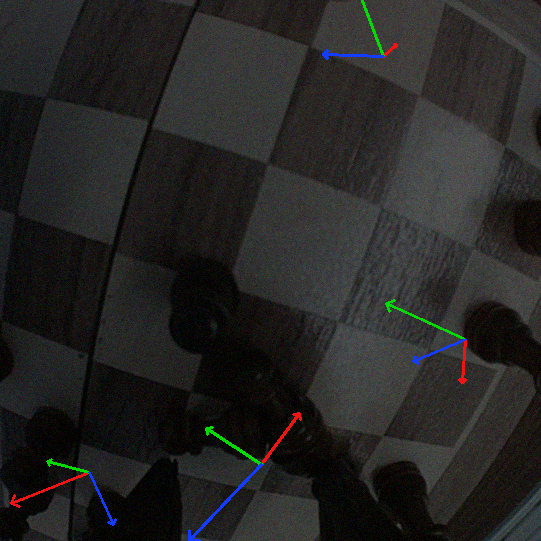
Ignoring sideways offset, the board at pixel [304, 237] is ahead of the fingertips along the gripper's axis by 2.2 cm.
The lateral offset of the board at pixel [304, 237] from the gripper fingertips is 1.2 cm right.
